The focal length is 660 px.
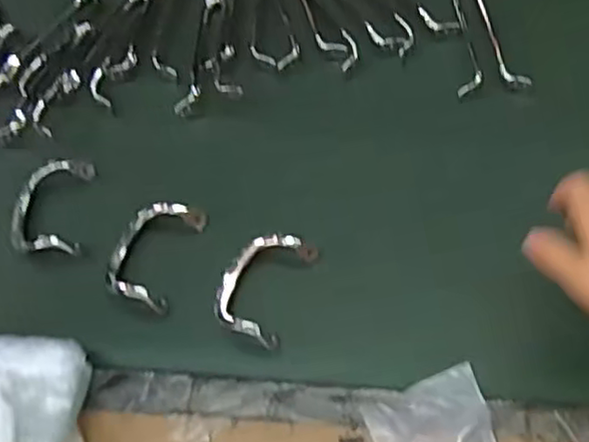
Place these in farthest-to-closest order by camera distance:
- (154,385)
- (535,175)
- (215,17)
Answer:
(215,17), (535,175), (154,385)

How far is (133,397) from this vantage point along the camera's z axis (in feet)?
1.82

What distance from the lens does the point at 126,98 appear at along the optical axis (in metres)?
0.73

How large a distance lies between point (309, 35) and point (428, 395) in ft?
1.31

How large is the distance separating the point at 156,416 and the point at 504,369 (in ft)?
1.16

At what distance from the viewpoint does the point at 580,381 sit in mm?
645

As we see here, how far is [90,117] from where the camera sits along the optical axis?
717 millimetres

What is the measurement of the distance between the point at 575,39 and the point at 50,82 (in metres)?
0.55

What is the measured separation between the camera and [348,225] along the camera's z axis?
2.292ft

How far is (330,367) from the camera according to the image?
657 millimetres

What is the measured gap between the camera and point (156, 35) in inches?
30.26

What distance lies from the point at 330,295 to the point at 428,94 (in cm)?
23.6

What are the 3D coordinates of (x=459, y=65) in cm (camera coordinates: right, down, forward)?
(17.6, -16.3, 69.6)

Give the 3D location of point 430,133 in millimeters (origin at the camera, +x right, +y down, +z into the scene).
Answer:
(148, -93, 705)

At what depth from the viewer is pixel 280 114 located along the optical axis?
27.23 inches

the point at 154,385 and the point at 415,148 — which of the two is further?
the point at 415,148

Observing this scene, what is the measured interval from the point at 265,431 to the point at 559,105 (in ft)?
1.46

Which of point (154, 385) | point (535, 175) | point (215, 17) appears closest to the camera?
point (154, 385)

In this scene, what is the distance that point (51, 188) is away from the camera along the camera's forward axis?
26.52 inches

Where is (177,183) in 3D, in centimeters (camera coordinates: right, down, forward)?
(-10.3, -3.2, 66.0)

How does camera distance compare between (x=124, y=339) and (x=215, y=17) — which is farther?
(x=215, y=17)

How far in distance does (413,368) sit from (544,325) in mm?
150
